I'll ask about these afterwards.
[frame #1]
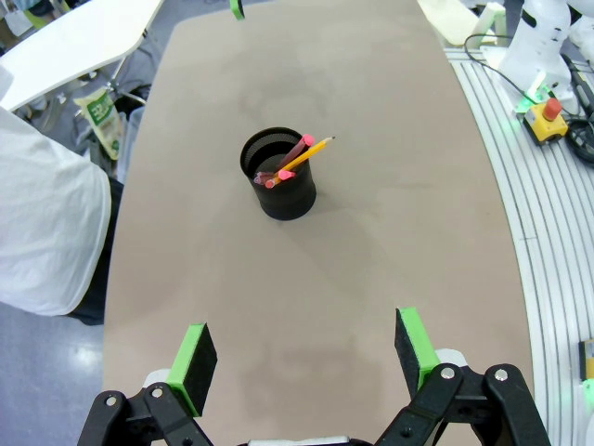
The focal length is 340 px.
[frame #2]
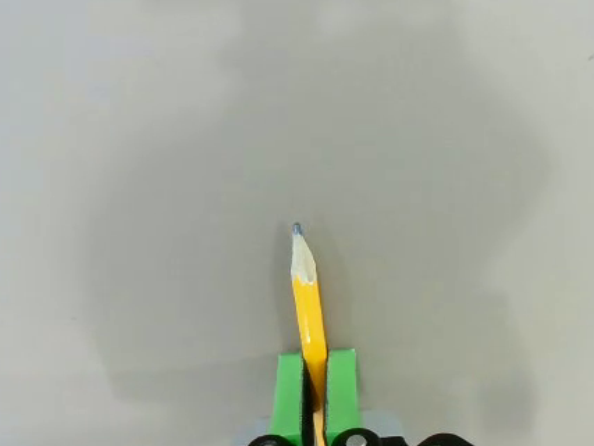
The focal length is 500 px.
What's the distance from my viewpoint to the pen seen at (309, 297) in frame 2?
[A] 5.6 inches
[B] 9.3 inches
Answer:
[A]
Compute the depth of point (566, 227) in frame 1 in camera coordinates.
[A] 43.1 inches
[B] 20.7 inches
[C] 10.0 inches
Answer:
[B]
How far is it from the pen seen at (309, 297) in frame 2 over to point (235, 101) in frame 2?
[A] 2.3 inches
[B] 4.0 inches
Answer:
[A]
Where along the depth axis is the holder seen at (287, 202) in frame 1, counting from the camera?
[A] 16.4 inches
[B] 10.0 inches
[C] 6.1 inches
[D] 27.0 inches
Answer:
[A]
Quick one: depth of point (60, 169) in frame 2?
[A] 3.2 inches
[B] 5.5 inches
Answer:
[B]
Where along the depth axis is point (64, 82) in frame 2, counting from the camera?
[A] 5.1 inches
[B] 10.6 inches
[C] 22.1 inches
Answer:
[A]
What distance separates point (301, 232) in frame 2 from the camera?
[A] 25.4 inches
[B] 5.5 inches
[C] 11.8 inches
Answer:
[B]
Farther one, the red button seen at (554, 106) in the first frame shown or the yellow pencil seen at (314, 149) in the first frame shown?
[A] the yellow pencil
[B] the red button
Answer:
[B]
